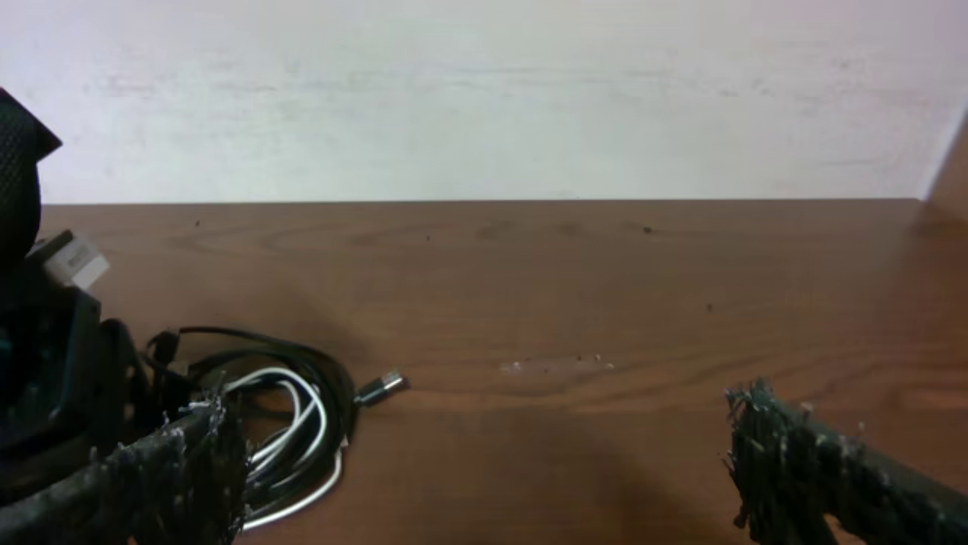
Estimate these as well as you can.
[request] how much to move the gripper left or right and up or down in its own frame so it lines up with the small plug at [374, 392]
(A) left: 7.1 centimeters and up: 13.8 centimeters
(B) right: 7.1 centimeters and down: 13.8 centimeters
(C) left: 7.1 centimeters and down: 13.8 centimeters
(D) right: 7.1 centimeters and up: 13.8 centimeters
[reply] (C)
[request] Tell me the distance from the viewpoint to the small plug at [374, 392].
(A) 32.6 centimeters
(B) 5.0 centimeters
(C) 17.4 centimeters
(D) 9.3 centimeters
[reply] (A)
